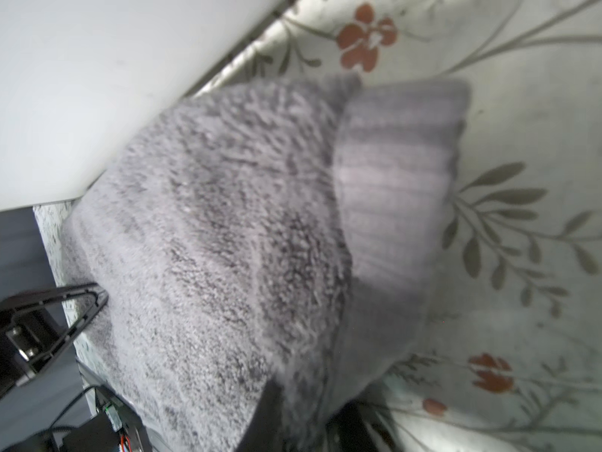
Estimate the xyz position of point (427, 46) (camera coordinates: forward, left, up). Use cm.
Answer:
(6.9, -3.6, 4.7)

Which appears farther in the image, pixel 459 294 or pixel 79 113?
pixel 79 113

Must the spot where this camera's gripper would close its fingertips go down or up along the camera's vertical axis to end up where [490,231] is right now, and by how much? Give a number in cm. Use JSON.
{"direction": "up", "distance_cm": 4.7}

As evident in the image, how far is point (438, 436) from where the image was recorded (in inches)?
3.60

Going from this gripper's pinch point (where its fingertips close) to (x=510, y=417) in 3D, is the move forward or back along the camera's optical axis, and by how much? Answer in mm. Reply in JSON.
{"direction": "back", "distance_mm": 20}

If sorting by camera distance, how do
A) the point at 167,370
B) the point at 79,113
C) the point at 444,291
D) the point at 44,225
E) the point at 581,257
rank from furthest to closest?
the point at 44,225 > the point at 167,370 > the point at 79,113 > the point at 444,291 > the point at 581,257

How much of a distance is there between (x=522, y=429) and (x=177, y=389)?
174 mm

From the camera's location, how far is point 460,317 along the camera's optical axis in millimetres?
78

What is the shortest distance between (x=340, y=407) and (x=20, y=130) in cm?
15.1

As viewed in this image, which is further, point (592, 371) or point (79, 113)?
point (79, 113)

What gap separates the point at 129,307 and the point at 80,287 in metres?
0.07

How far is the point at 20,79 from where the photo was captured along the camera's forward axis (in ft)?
0.26

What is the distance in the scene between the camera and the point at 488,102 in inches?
2.49

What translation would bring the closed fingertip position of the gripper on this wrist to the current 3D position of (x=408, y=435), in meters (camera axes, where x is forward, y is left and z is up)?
(0.004, -0.040, -0.028)

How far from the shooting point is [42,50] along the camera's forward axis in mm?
72

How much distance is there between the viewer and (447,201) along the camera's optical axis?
0.07 metres

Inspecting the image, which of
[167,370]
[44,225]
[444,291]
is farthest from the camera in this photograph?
[44,225]

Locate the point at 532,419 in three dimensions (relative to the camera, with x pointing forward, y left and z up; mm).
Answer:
(72, -67, -52)

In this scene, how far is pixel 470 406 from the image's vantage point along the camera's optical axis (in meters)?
0.08

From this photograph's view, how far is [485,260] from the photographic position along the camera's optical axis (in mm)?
71

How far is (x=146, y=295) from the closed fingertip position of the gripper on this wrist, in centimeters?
12.6

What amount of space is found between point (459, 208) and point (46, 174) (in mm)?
209

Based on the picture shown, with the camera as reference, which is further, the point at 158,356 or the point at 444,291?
the point at 158,356

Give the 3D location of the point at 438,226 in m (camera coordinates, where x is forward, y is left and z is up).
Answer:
(0.075, -0.041, 0.000)

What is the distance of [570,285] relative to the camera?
0.06m

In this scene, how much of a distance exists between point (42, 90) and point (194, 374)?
13.3 centimetres

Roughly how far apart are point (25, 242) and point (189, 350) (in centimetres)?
67.6
